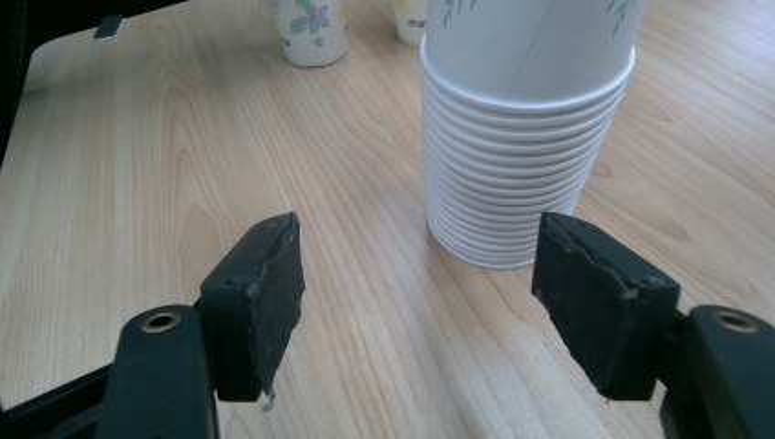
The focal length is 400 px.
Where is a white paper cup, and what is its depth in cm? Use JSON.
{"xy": [311, 21], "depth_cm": 28.9}
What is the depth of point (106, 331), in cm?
19.3
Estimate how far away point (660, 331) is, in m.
0.067
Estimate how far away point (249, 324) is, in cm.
6.8
